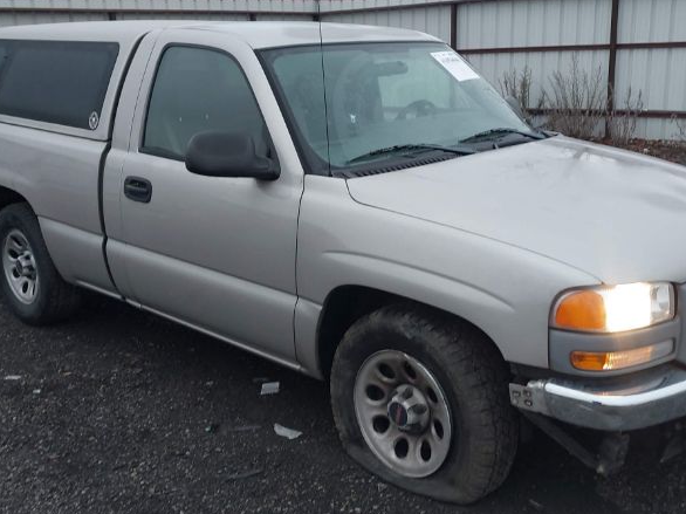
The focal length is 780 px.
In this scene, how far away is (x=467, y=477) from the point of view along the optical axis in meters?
2.98

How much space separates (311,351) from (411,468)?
64 cm

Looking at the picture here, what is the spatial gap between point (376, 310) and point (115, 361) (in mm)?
2175

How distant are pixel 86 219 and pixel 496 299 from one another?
8.61 feet

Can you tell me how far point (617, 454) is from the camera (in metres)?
2.71

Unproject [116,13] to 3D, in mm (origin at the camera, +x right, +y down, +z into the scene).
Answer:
(-4020, -4324, 13811)

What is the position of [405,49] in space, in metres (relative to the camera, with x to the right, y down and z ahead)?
(0.34, -1.13, 4.23)

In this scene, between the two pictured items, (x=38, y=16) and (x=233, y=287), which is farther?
(x=38, y=16)

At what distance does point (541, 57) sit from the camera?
1341cm

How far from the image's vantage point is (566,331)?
8.38 feet

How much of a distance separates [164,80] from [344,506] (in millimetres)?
2279

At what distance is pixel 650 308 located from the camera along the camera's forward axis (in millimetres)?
2595

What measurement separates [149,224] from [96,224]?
523mm

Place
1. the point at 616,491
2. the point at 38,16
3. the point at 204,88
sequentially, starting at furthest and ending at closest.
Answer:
1. the point at 38,16
2. the point at 204,88
3. the point at 616,491

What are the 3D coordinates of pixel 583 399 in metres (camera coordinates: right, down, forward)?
(0.79, 0.47, 2.56)

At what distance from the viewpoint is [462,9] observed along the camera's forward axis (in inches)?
556

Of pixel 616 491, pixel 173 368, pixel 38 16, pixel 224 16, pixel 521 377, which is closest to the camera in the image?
pixel 521 377

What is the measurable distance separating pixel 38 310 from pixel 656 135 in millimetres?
10530

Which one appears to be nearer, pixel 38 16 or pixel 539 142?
pixel 539 142

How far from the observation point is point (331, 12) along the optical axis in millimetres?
15870

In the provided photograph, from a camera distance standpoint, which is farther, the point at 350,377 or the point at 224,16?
the point at 224,16

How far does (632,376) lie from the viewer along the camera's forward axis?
263 cm

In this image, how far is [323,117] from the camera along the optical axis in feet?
11.5
